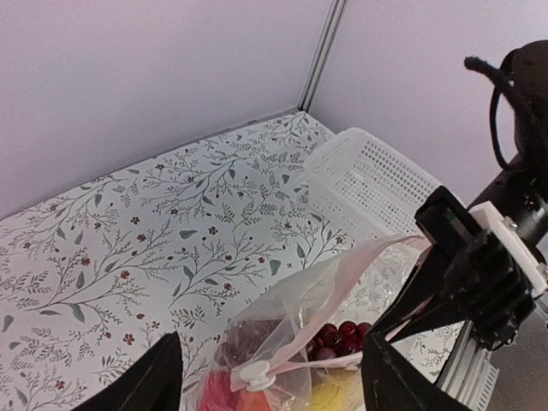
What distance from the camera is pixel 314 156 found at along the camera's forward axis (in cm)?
54.8

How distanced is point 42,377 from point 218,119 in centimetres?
65.0

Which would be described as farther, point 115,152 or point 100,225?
point 115,152

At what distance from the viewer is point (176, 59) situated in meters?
0.494

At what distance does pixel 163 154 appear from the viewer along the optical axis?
610mm

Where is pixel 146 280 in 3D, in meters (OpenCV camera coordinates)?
(-0.193, 0.122, 0.415)

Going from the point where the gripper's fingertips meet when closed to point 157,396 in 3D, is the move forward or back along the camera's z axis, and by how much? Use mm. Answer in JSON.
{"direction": "back", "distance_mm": 22}

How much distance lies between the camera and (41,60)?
307mm

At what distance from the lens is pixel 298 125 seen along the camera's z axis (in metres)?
0.814

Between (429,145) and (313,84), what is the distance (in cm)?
39.6

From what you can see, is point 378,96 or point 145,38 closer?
point 145,38

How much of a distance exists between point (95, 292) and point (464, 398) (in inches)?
25.99

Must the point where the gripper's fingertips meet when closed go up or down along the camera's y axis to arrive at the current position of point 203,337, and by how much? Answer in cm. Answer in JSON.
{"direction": "down", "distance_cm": 14.3}

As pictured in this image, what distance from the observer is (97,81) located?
0.406 metres

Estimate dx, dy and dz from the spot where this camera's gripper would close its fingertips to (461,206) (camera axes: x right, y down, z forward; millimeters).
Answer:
(114, -49, 55)

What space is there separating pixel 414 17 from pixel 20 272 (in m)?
0.980

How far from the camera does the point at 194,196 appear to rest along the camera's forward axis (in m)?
0.551

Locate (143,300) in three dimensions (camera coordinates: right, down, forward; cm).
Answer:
(-19.1, 14.7, 39.2)

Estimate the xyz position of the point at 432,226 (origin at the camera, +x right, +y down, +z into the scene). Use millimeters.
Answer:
(95, 15, 154)

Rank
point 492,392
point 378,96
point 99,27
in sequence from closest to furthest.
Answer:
1. point 99,27
2. point 492,392
3. point 378,96

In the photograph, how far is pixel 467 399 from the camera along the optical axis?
367 mm

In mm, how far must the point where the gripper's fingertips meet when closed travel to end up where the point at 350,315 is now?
410

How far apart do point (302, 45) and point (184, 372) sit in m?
0.787

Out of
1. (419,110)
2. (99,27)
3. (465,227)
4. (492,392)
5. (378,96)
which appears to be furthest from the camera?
(378,96)

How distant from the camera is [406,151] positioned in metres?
0.748

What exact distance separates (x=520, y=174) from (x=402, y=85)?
626 millimetres

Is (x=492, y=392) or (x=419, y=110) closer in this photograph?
(x=492, y=392)
